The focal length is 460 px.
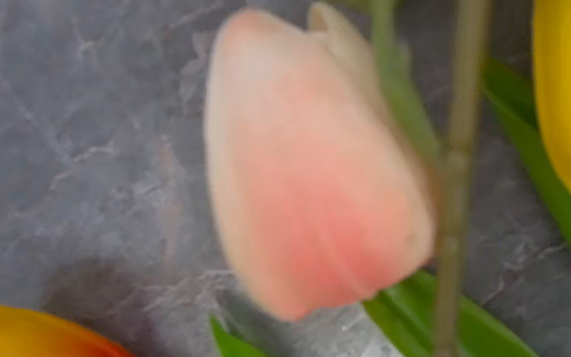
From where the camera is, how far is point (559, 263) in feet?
0.25

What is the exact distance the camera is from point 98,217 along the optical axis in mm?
125

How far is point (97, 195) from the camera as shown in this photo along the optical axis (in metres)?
0.12

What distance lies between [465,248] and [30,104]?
100mm

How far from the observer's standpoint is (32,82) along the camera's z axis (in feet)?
0.41

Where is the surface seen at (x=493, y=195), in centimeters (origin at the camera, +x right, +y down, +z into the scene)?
(3.9, 0.3, 8.0)

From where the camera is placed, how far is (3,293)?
0.479ft

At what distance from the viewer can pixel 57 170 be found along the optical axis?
0.418ft

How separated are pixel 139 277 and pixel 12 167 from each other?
3.7 cm

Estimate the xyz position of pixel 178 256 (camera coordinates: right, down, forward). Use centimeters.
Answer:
(-2.2, 1.7, 11.7)

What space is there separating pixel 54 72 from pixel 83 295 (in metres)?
0.05

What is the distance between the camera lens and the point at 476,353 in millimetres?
80

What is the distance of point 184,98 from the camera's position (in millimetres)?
107

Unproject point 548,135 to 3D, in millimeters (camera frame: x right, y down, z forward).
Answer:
(33, -5, 54)

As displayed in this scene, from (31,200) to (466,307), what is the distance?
105 mm

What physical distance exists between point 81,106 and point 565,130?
10.2cm

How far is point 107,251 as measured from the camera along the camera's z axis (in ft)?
0.42
